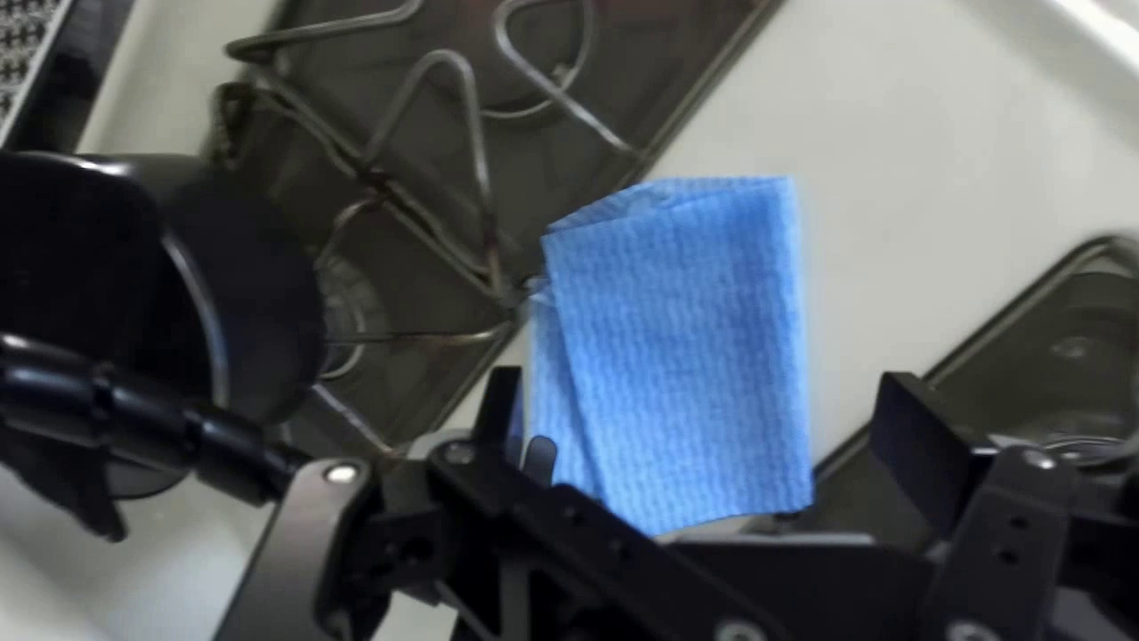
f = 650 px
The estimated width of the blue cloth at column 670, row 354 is 14.2 centimeters.
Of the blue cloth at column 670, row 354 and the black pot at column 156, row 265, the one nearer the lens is the black pot.
